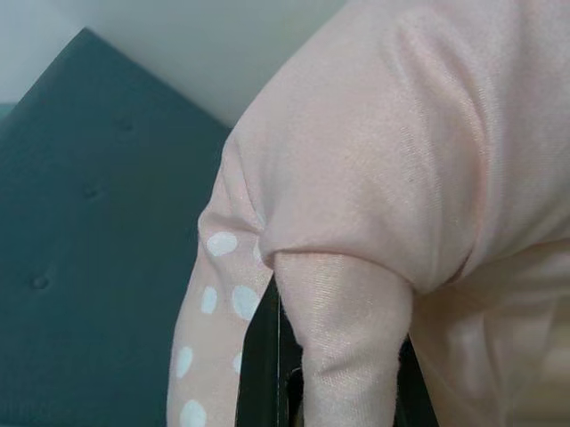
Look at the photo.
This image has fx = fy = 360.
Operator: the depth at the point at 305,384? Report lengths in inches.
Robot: It's about 2.5 inches away.
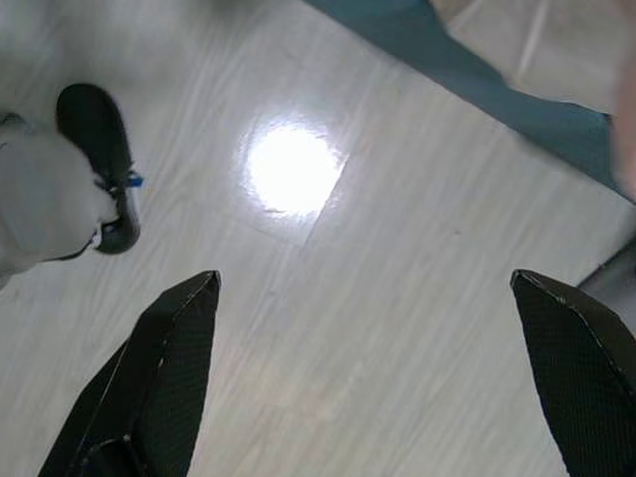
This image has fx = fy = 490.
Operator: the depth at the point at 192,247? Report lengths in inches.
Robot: It's about 23.7 inches away.
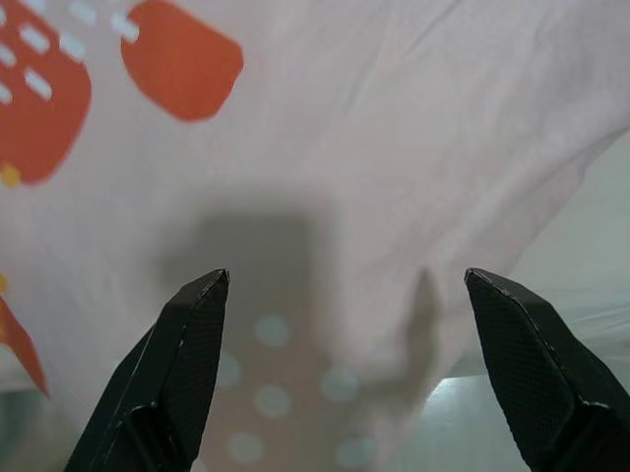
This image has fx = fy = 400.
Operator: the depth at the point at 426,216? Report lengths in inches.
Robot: It's about 6.2 inches away.
